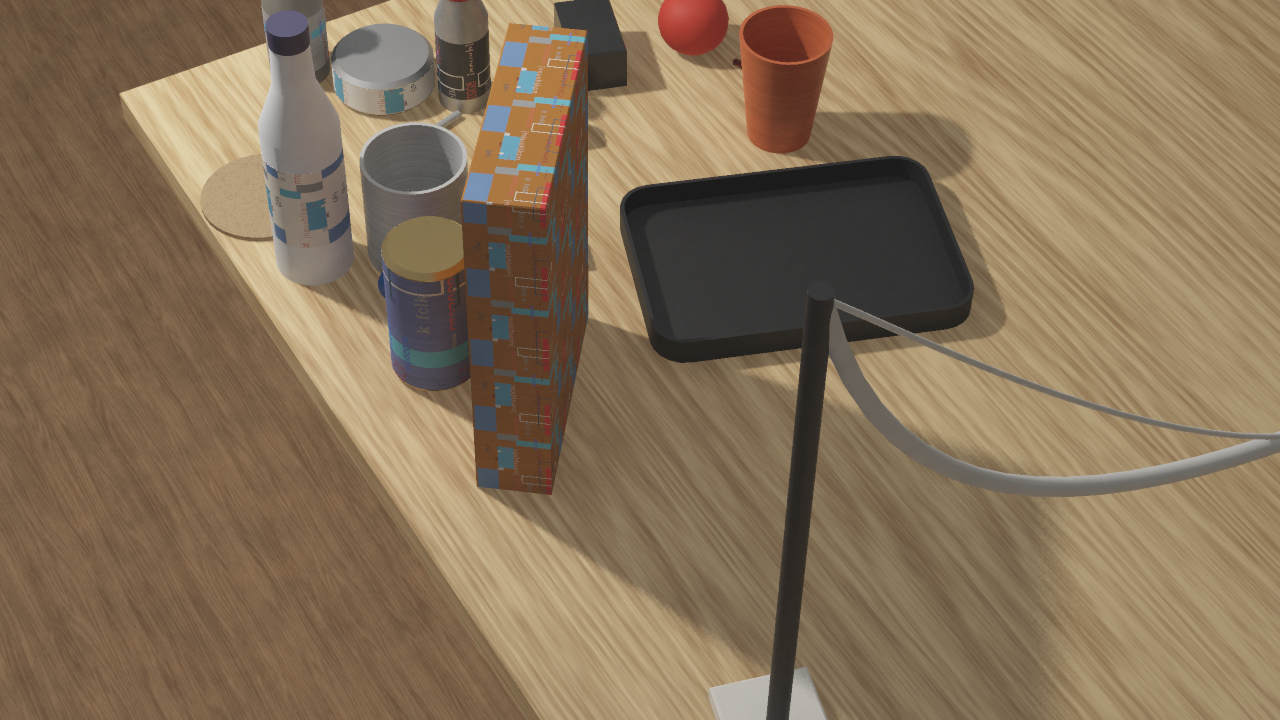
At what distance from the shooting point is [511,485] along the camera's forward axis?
1.637 m

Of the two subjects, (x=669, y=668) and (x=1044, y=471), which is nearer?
(x=669, y=668)

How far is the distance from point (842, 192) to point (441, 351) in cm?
37.9

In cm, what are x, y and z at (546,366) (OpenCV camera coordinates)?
(-6.2, 0.4, 154.2)

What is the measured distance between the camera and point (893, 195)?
1.855 meters

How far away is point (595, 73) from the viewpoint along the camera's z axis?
1928 mm

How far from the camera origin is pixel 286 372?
292.1 cm

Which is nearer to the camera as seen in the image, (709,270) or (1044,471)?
(1044,471)

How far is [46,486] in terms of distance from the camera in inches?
109.76

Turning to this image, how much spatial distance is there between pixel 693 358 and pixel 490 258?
0.293 meters

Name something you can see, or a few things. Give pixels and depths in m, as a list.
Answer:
- can (383,69): 1.902 m
- block (600,40): 1.925 m

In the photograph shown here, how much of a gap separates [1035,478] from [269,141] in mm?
633

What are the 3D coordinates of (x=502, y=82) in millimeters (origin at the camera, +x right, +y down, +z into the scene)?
(-90, -182, 1520)

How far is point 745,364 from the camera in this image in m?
1.730

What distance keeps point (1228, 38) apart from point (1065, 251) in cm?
31.9

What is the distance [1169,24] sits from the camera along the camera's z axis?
2.014 metres

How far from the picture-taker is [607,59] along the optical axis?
6.297 ft

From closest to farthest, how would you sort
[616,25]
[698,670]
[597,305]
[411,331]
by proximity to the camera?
1. [698,670]
2. [411,331]
3. [597,305]
4. [616,25]
